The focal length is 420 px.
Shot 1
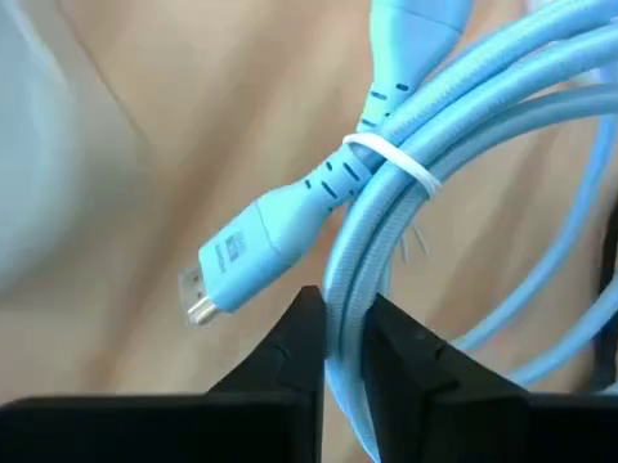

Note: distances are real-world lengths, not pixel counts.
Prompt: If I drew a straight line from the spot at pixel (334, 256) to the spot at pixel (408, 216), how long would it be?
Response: 18 millimetres

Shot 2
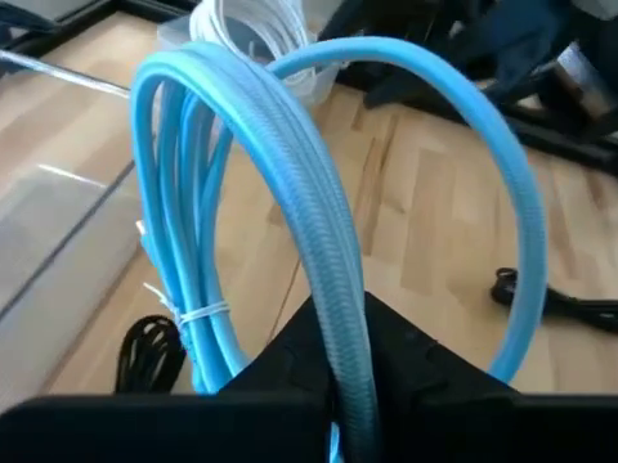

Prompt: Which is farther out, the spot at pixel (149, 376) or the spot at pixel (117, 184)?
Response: the spot at pixel (117, 184)

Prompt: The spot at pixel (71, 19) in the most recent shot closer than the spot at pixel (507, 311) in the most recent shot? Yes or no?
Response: no

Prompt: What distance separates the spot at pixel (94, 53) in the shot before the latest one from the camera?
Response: 176 millimetres

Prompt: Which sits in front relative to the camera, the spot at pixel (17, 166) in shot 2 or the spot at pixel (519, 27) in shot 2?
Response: the spot at pixel (519, 27) in shot 2

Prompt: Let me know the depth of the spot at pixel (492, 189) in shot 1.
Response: 188 millimetres

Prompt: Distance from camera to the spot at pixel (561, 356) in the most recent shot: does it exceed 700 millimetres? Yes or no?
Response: no

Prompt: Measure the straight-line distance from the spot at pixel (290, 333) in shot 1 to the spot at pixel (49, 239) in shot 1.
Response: 156 millimetres

